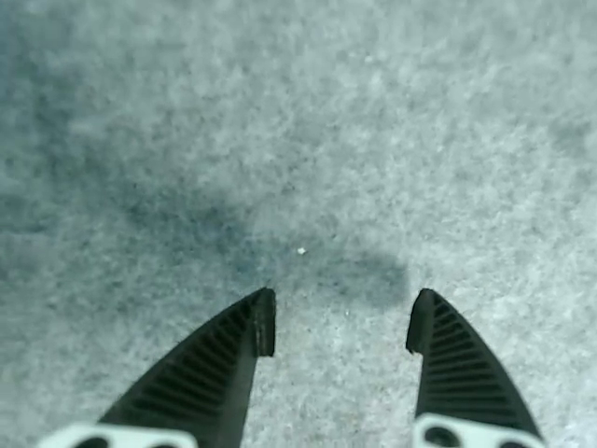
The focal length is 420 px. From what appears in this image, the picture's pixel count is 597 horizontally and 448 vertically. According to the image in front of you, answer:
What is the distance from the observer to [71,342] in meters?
0.12

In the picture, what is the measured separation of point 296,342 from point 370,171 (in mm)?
56

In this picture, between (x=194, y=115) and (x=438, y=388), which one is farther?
(x=194, y=115)

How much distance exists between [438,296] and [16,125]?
117mm

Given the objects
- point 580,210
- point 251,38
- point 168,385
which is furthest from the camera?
point 580,210

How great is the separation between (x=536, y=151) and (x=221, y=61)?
0.09m

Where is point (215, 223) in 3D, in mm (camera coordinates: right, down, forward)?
(-26, 0, 117)

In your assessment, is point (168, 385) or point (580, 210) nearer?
point (168, 385)

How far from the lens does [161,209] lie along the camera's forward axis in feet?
0.38

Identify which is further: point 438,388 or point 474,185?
point 474,185

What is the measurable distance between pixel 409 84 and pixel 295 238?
0.05 metres

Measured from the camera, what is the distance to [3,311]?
117 mm

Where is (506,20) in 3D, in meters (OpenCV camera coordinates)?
(0.052, -0.054, 0.112)

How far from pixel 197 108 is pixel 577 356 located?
0.14 meters

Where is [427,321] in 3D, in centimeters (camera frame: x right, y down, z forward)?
(3.0, 2.4, 10.5)

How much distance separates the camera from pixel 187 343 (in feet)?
0.31

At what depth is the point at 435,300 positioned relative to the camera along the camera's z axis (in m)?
0.11

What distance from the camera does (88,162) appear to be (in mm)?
110

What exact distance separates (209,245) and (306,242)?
0.03 meters

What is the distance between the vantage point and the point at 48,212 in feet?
0.37

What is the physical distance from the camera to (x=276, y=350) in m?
0.13

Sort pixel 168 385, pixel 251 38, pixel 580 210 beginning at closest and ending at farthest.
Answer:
pixel 168 385 → pixel 251 38 → pixel 580 210

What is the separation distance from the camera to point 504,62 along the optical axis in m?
0.11
